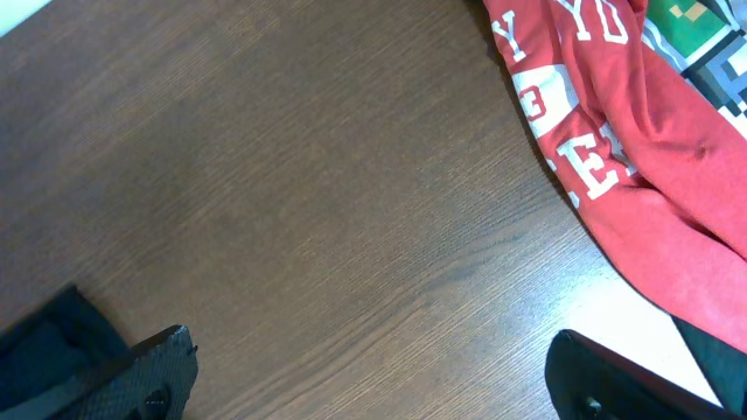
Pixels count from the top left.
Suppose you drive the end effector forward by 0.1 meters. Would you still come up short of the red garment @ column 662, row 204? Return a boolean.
true
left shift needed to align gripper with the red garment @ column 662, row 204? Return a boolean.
false
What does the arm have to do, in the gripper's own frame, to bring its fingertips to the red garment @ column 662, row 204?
0.229 meters right, 0.049 meters down, 0.200 meters forward
